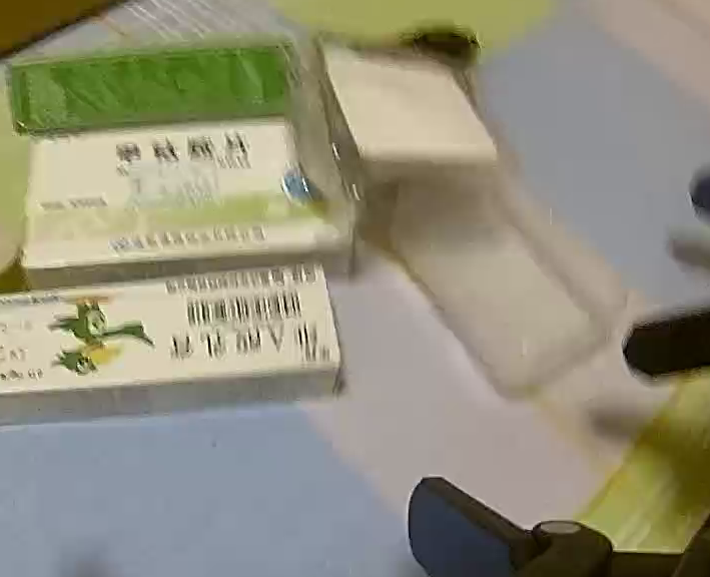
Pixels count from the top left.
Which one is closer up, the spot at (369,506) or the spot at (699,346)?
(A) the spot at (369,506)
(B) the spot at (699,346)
(B) the spot at (699,346)

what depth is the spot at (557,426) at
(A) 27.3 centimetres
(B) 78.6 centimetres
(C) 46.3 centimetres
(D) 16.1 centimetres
(A) 27.3 centimetres

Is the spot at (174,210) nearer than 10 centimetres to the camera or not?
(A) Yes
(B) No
(B) No

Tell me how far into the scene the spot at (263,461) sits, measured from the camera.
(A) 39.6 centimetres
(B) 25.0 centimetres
(B) 25.0 centimetres

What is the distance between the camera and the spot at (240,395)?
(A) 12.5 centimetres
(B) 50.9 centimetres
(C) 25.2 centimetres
(C) 25.2 centimetres

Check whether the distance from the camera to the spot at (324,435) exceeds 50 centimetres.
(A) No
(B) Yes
(A) No

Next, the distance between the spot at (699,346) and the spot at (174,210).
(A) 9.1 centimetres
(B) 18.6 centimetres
(B) 18.6 centimetres

